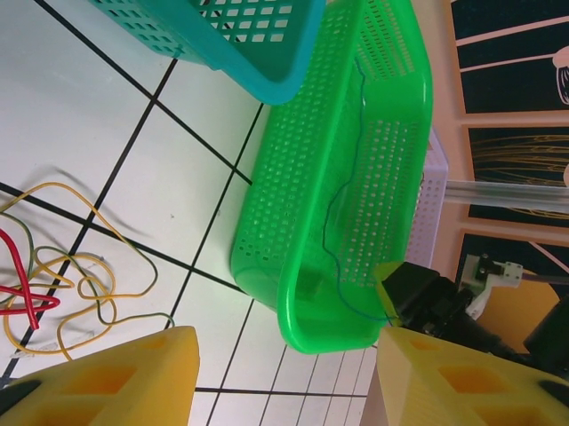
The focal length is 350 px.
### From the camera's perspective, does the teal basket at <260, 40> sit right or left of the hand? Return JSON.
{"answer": "left"}

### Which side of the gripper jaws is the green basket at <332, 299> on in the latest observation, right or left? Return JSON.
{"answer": "right"}

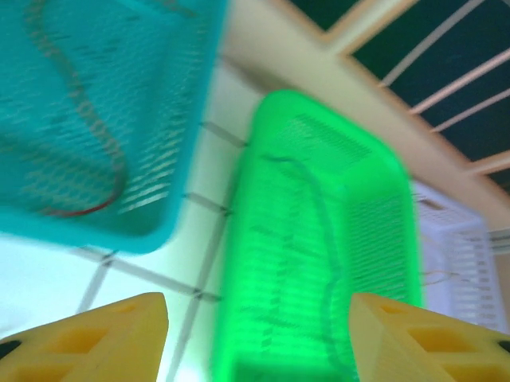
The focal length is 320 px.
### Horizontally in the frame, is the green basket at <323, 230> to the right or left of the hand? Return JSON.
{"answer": "right"}

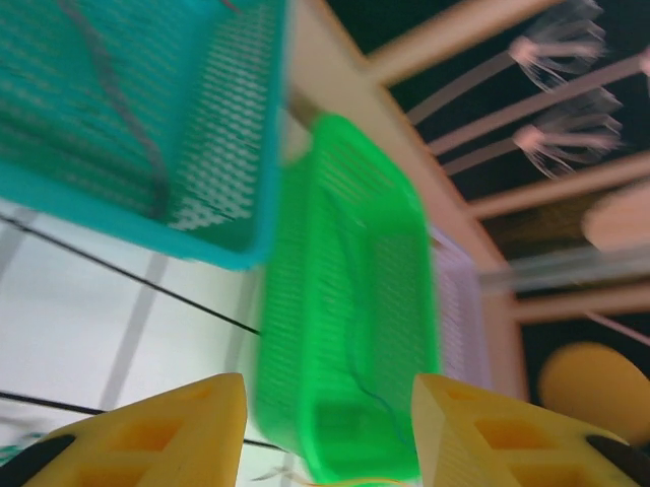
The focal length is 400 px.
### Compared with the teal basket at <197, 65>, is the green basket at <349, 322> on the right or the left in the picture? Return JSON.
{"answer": "right"}

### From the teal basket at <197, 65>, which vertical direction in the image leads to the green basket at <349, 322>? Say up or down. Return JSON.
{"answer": "down"}

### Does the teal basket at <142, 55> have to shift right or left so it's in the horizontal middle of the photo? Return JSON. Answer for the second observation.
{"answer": "right"}

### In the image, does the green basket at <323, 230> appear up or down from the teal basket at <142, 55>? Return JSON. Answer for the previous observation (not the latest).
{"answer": "down"}

